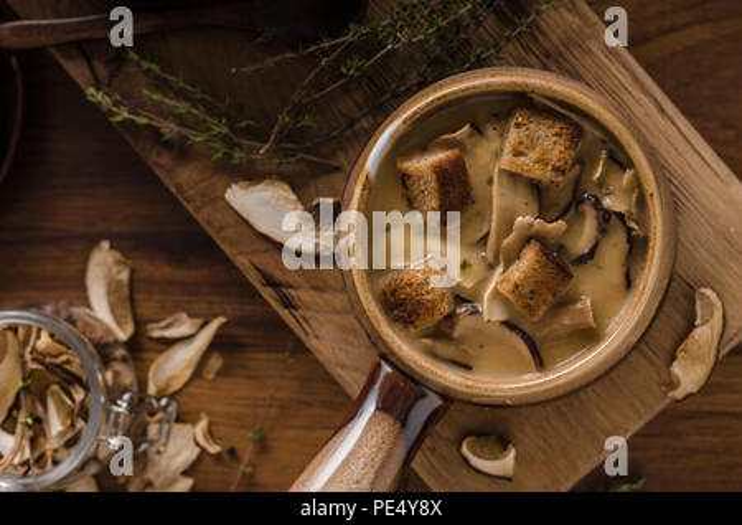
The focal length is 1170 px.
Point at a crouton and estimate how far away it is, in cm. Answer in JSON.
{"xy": [540, 146], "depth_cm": 44.3}
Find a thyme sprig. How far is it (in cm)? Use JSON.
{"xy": [198, 132], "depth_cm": 50.3}
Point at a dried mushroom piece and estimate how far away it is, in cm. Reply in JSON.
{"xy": [698, 347], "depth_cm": 48.2}
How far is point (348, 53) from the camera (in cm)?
49.2
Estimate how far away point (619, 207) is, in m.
0.45
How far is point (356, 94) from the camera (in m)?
0.50
